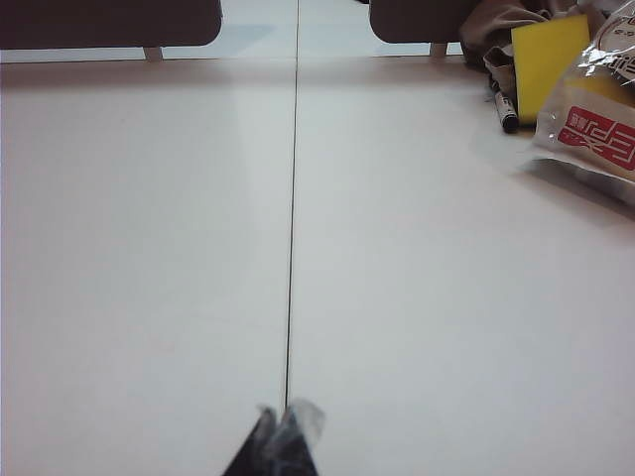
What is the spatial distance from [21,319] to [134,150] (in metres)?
0.213

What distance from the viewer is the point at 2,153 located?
43.0 cm

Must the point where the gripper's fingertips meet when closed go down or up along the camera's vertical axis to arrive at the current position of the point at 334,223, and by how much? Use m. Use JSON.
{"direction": "up", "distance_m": 0.047}

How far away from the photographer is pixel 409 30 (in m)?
0.631

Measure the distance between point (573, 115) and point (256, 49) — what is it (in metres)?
0.488

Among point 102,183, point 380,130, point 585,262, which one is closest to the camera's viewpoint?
point 585,262

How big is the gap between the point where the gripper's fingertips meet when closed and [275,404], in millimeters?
136

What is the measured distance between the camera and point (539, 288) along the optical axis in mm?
288

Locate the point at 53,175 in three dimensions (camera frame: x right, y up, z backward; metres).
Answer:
(-0.237, 0.054, -0.398)

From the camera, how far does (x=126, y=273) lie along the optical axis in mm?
299

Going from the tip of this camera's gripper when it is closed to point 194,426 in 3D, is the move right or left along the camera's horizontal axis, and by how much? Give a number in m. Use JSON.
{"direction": "left", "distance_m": 0.052}

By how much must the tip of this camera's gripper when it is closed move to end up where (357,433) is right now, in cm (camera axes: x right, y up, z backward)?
(2.5, -5.5, -11.6)

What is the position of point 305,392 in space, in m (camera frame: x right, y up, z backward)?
(-0.009, -0.079, -0.229)

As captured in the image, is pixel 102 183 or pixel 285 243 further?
pixel 102 183

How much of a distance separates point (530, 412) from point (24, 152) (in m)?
0.470

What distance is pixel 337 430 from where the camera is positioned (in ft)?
0.698

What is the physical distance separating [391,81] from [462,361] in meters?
0.433

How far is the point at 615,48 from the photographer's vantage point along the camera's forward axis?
1.178 ft

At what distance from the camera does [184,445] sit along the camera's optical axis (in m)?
0.207

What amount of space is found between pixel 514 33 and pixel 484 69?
0.145 meters

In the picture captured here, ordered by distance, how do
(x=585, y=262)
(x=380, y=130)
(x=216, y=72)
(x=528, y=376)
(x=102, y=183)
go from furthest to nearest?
(x=216, y=72) → (x=380, y=130) → (x=102, y=183) → (x=585, y=262) → (x=528, y=376)

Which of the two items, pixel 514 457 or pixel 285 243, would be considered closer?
pixel 514 457

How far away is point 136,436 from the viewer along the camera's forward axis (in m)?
0.211

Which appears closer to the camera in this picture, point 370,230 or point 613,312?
point 613,312

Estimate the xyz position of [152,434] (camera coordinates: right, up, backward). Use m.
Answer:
(-0.080, -0.093, -0.212)

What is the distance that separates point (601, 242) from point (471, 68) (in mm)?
382

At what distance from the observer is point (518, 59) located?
470mm
